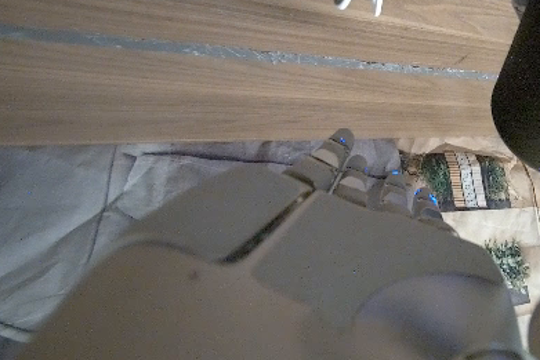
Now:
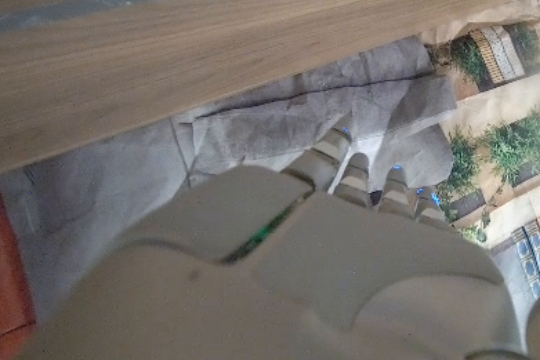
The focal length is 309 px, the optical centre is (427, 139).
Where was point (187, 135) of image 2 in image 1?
[124, 168]
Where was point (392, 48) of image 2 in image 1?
[368, 145]
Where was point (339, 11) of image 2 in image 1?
[323, 103]
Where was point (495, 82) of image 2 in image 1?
[456, 205]
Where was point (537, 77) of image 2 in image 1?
[497, 213]
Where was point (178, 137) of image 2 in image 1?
[114, 167]
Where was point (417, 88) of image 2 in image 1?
[380, 189]
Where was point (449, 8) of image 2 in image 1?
[430, 127]
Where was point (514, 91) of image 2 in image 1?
[472, 220]
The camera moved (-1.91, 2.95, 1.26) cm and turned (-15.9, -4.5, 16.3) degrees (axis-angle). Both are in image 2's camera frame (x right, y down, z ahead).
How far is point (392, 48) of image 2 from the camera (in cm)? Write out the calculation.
Match in image 1: (368, 145)
Lens distortion: small, but non-square pixels can throw off triangulation
Depth by eye ≈ 58.1 cm
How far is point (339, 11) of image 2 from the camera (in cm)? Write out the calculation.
Match in image 1: (323, 103)
Lens distortion: small, but non-square pixels can throw off triangulation
Depth by eye ≈ 39.4 cm
